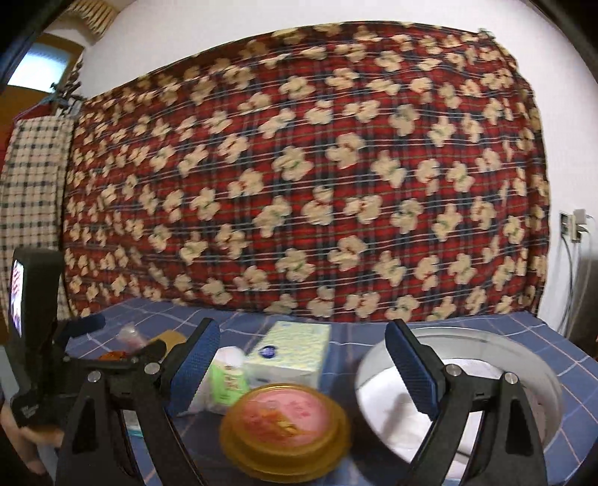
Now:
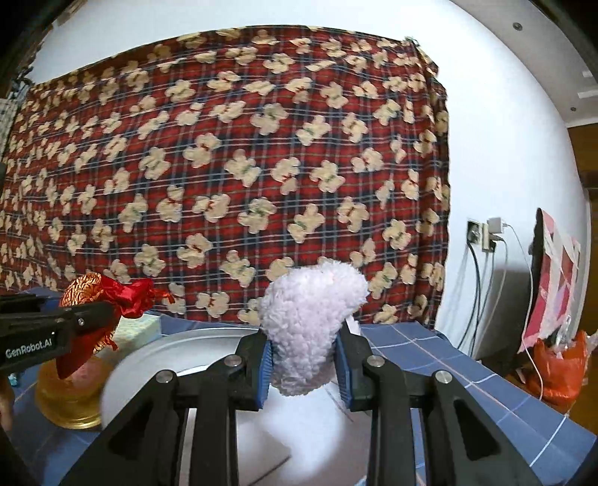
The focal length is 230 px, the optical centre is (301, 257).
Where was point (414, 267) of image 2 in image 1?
[525, 260]
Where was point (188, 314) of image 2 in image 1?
[334, 317]
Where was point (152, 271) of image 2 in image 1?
[298, 276]
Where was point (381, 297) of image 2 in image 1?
[503, 288]
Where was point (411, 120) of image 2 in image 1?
[510, 117]
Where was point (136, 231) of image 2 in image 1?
[279, 236]
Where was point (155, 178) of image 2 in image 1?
[296, 179]
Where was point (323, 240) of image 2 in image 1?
[461, 238]
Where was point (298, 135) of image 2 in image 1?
[429, 136]
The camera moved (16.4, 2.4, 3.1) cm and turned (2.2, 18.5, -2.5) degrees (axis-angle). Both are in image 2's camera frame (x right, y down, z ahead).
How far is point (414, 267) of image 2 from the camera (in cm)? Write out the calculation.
In image 1: (525, 260)
Lens distortion: too large to triangulate
Depth ≈ 54.5 cm
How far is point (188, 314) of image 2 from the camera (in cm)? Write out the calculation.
In image 1: (334, 317)
Lens distortion: too large to triangulate
Depth ≈ 46.6 cm
